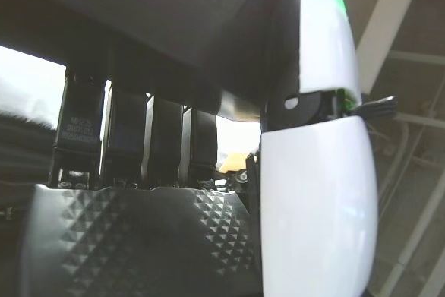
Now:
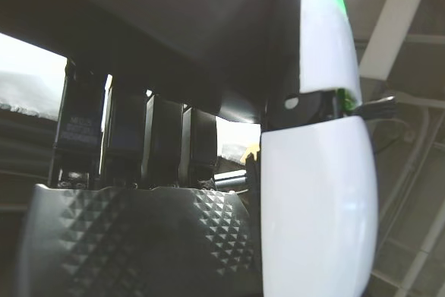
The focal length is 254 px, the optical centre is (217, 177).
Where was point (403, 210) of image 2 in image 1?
[382, 221]
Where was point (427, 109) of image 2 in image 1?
[407, 124]
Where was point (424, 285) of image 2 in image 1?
out of view
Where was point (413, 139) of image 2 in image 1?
[393, 153]
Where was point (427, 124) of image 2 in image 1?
[406, 139]
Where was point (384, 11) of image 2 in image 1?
[369, 27]
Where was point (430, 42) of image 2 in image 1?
[412, 60]
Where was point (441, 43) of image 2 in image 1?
[422, 62]
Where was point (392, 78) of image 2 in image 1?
[375, 93]
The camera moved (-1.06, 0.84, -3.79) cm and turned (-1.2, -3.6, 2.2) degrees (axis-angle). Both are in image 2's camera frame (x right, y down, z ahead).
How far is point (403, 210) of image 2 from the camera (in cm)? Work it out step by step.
In image 1: (382, 221)
Lens distortion: small
Corrected for the turn = (382, 221) rotated by (1.2, 3.6, -2.2) degrees = (407, 210)
Parallax in x = 407 − 403 = 4 px, too small to triangulate
Estimated depth ≈ 230.2 cm
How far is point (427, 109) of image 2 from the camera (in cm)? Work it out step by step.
In image 1: (407, 124)
Lens distortion: too large to triangulate
Estimated depth ≈ 201.8 cm
